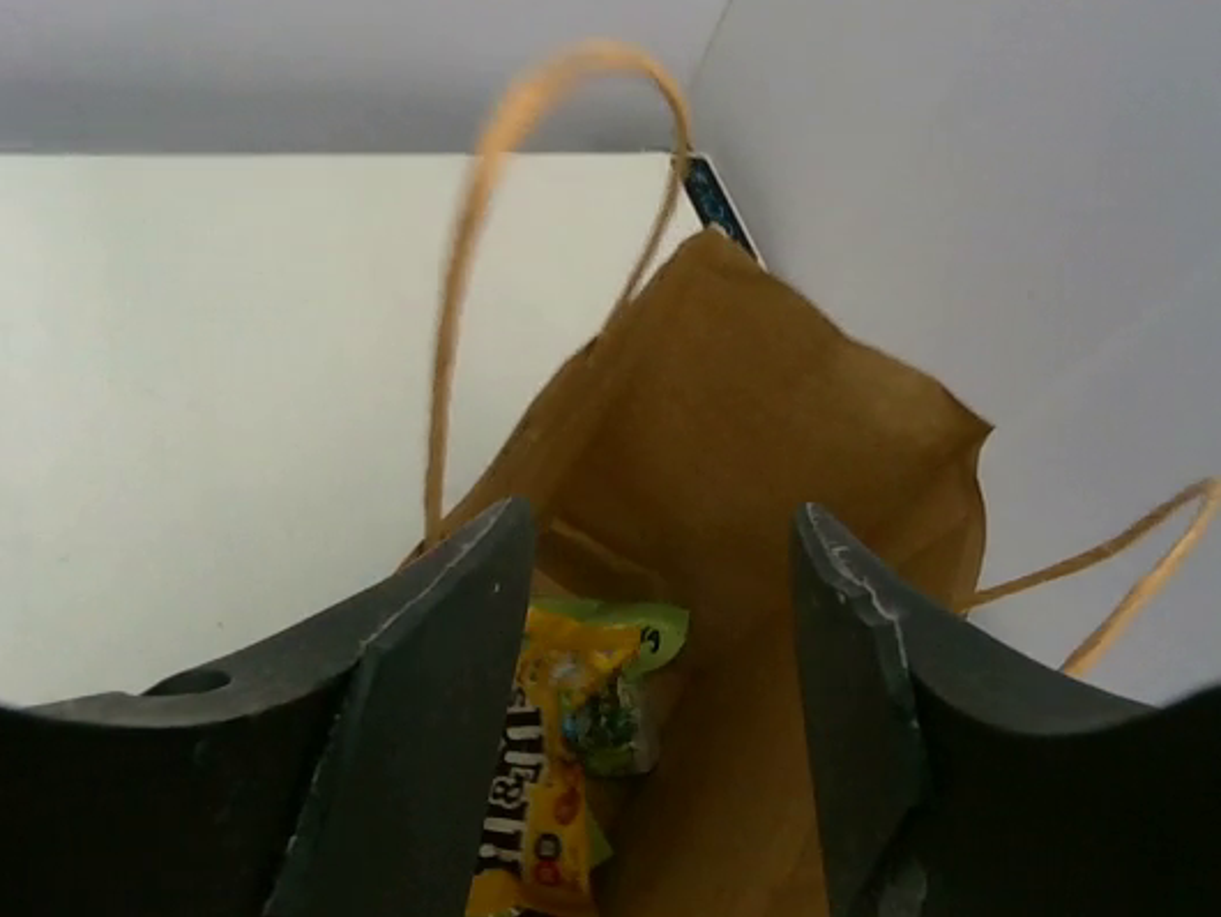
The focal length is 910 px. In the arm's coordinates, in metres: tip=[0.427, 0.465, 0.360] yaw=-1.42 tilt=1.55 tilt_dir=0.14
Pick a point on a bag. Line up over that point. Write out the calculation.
Bag: at (719, 408)
Spot straight below the gripper: (395, 890)
Offset right in the image ≈ 0.063 m
Offset up in the image ≈ 0.131 m
Image right, in the arm's axes = (cos(yaw), sin(yaw)) = (cos(-1.42), sin(-1.42)) = (0.150, -0.989)
Image up, in the arm's axes = (-sin(yaw), cos(yaw)) = (0.989, 0.150)
Move = offset right × image right + offset up × image up = 0.063 × (0.150, -0.989) + 0.131 × (0.989, 0.150) = (0.139, -0.043) m
Target = tip + move = (0.427, 0.465) + (0.139, -0.043) = (0.566, 0.422) m
Length of the move = √(0.139² + (-0.043)²) = 0.145 m
Lined up already (within 0.02 m)? 0.145 ≥ 0.02, so no
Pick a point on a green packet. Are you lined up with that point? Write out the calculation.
Green packet: at (662, 623)
Spot straight below the gripper: (395, 890)
Offset right in the image ≈ 0.096 m
Offset up in the image ≈ 0.116 m
Image right, in the arm's axes = (cos(yaw), sin(yaw)) = (cos(-1.42), sin(-1.42)) = (0.150, -0.989)
Image up, in the arm's axes = (-sin(yaw), cos(yaw)) = (0.989, 0.150)
Move = offset right × image right + offset up × image up = 0.096 × (0.150, -0.989) + 0.116 × (0.989, 0.150) = (0.129, -0.078) m
Target = tip + move = (0.427, 0.465) + (0.129, -0.078) = (0.556, 0.387) m
Length of the move = √(0.129² + (-0.078)²) = 0.151 m
Lined up (within 0.02 m)? 0.151 ≥ 0.02, so no
